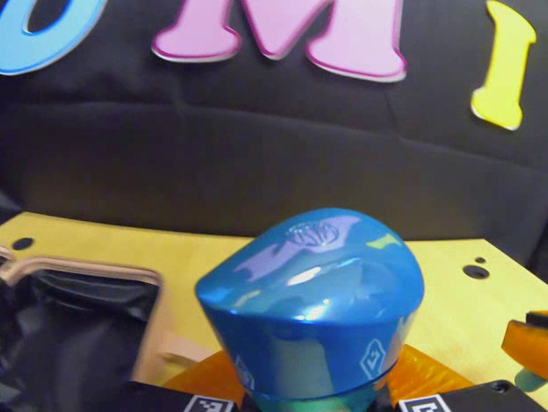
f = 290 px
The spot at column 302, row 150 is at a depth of 39.5 cm.
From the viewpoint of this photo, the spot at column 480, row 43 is 30.9 cm away.
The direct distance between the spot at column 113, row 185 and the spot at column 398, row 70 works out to 48.1 cm.
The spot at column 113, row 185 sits 41.9 cm from the camera.
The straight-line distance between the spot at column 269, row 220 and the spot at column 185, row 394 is 38.6 cm.
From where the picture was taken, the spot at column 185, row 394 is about 7.2 cm away.
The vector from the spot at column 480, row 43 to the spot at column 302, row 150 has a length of 37.8 cm.
